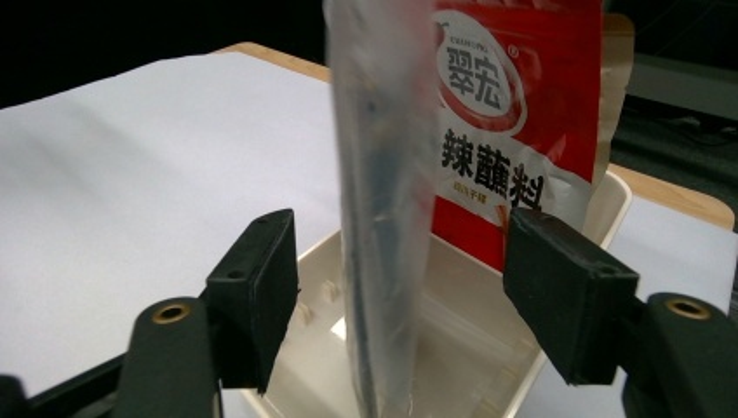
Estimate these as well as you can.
Guess how far pixel (660, 333) is from the lens. Give it in cm.
Along the camera's viewing axis, pixel (660, 333) is 5.7cm out.
Which is closer to the camera if you compare pixel (248, 272) and the red packet at (512, 96)?
Of the red packet at (512, 96) and pixel (248, 272), the one nearer the lens is pixel (248, 272).
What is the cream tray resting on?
The cream tray is on the white tabletop.
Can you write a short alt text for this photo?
A wrist-camera view of black gripper fingers above a pale tray holding packaged items on a white-topped table.
How far are the red packet at (512, 96) and pixel (489, 263) from each other, in cm?
distance from the red packet at (512, 96) to pixel (489, 263) is roughly 10.3cm
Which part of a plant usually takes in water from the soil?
The roots
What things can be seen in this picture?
There is a red and white packet with Chinese writing, a clear plastic-wrapped item, a cream tray, a white tabletop and two black gripper fingers.
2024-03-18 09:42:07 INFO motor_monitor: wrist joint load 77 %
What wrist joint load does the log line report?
The log reports a wrist joint load of 77 %.
